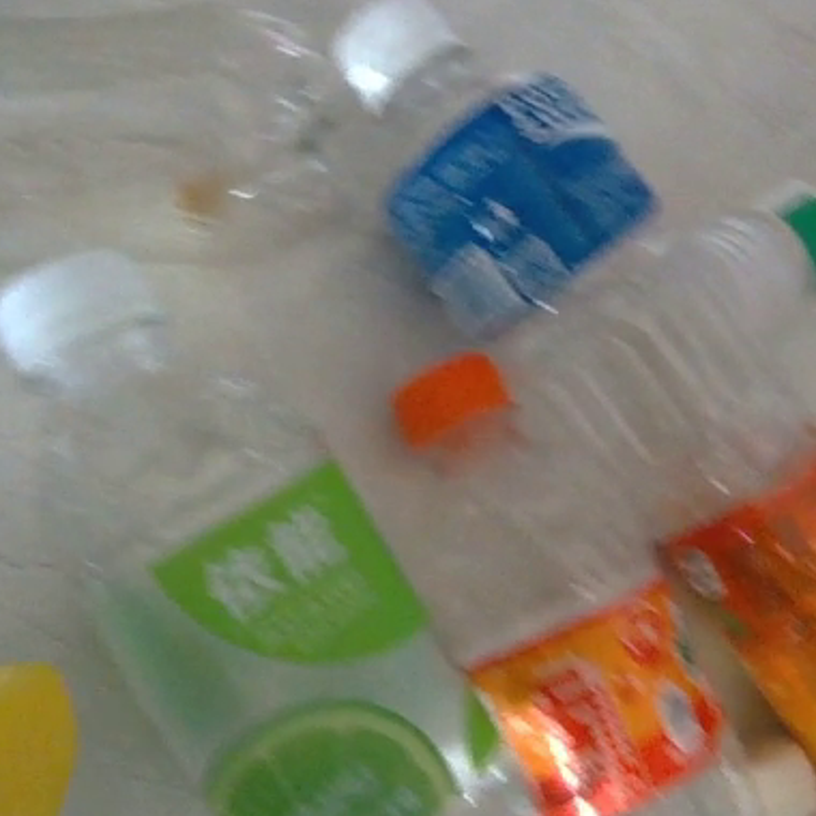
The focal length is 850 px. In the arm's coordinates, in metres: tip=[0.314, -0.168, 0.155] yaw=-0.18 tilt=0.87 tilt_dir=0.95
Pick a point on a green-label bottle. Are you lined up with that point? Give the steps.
Green-label bottle: pixel (295, 647)
Where the gripper would land if it went straight down: (302, 689)
Gap right in the image ~ -0.001 m
Gap up in the image ~ 0.008 m
Image right, in the arm's axes = (cos(yaw), sin(yaw)) = (cos(-0.18), sin(-0.18)) = (0.984, -0.179)
Image up, in the arm's axes = (-sin(yaw), cos(yaw)) = (0.179, 0.984)
Move = gap right * image right + gap up * image up = -0.001 * (0.984, -0.179) + 0.008 * (0.179, 0.984) = (0.000, 0.008) m
Goal = tip + move = (0.314, -0.168) + (0.000, 0.008) = (0.314, -0.160) m
Length of the move = sqrt(0.000**2 + 0.008**2) = 0.008 m
Lined up (within 0.02 m)? 0.008 < 0.02, so yes
